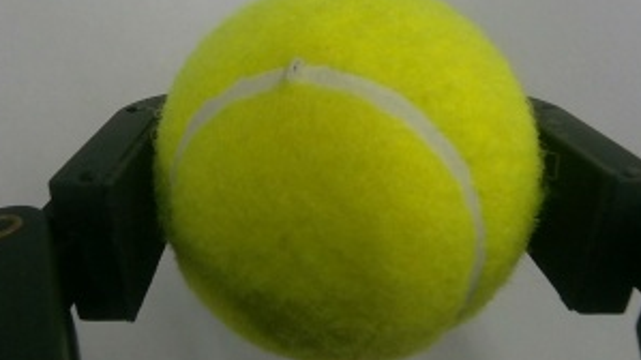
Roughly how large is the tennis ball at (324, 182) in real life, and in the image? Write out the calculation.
True size ≈ 6.3 cm
Opposite edges: (177, 256), (518, 85)
Size in the image = √((518 - 177)² + (256 - 85)²) = 381 px
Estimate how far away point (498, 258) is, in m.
0.07
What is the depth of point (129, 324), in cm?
14.4
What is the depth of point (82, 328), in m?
0.14
